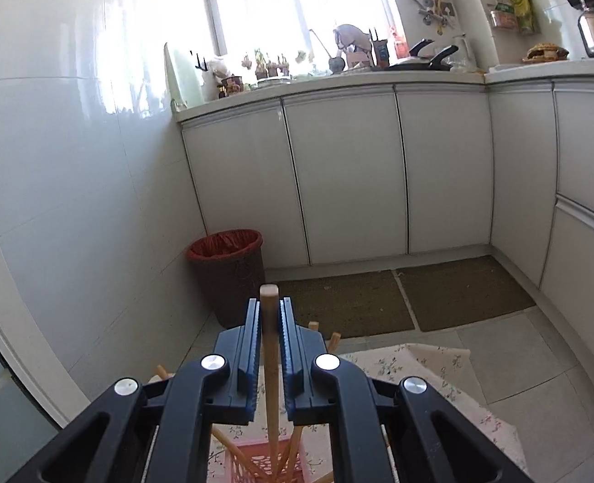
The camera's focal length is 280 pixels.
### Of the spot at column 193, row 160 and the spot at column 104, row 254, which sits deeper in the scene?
the spot at column 193, row 160

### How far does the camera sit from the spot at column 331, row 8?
1.210 metres

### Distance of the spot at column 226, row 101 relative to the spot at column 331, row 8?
1.033 metres

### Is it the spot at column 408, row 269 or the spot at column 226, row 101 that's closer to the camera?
the spot at column 226, row 101

